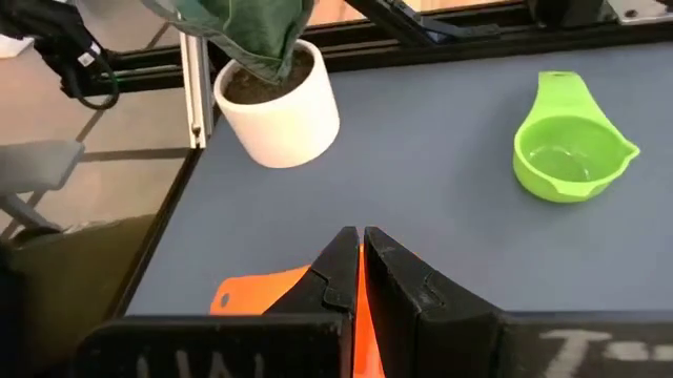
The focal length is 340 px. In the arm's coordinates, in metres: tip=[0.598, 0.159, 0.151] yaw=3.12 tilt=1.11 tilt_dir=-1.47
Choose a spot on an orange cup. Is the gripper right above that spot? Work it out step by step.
Orange cup: at (263, 292)
Spot straight below the gripper: (404, 362)
Error right in the picture ≈ -0.084 m
Error up in the picture ≈ 0.040 m
Picture right, in the arm's axes = (cos(yaw), sin(yaw)) = (cos(3.12), sin(3.12)) = (-1.000, 0.022)
Picture up, in the arm's axes = (-sin(yaw), cos(yaw)) = (-0.022, -1.000)
Move = error right × picture right + error up × picture up = -0.084 × (-1.000, 0.022) + 0.040 × (-0.022, -1.000) = (0.083, -0.042) m
Goal = tip + move = (0.598, 0.159) + (0.083, -0.042) = (0.681, 0.117) m
Length of the move = √(0.083² + (-0.042)²) = 0.093 m
Lined up (within 0.02 m)? 0.093 ≥ 0.02, so no
